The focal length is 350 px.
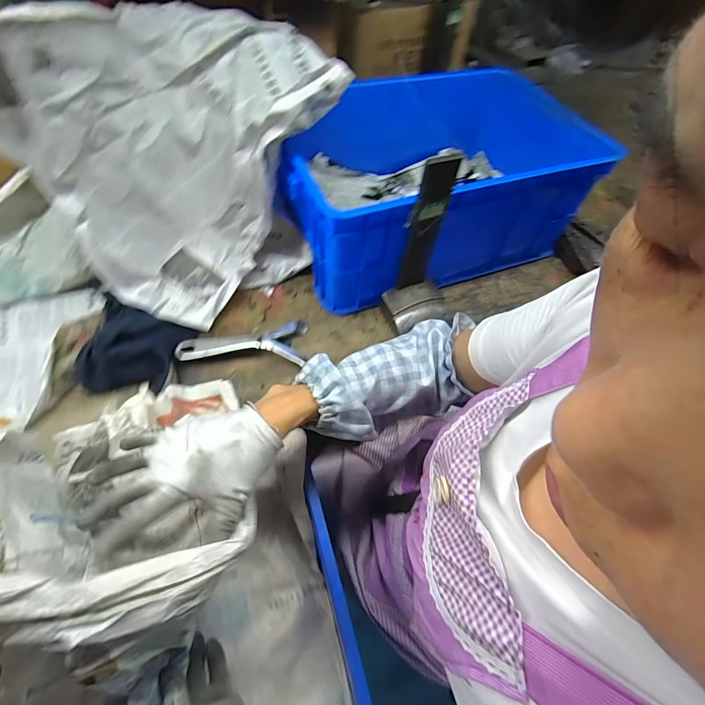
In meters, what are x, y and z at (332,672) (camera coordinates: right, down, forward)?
(-0.022, 0.357, 0.396)

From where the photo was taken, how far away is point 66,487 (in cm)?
36.0

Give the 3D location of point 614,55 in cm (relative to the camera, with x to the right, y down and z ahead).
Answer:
(99.4, -112.7, 134.6)

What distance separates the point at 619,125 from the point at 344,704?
1511 millimetres

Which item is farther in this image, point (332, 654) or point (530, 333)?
point (332, 654)

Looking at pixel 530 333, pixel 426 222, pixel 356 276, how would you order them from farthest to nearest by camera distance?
pixel 356 276 > pixel 426 222 > pixel 530 333

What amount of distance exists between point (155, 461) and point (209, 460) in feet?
0.19

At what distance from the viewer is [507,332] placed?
1.109 ft

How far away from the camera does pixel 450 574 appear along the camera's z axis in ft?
0.83

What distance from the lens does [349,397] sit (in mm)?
349

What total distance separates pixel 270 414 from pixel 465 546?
196 mm

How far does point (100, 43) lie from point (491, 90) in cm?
69.2

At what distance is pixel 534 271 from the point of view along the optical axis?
2.328 feet

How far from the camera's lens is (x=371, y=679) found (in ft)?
3.06

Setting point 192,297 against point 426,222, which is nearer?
point 426,222

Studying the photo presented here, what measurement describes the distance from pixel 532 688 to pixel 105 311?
2.030ft

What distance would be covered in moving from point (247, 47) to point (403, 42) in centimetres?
69.5

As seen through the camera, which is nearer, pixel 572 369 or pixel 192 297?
pixel 572 369

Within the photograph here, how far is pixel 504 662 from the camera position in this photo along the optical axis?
20.0cm

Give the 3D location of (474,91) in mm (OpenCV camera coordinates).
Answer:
(252, -539, 734)

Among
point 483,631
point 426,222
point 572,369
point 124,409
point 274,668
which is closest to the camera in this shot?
point 483,631

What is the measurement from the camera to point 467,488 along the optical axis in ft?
0.81

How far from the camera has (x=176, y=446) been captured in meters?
0.32
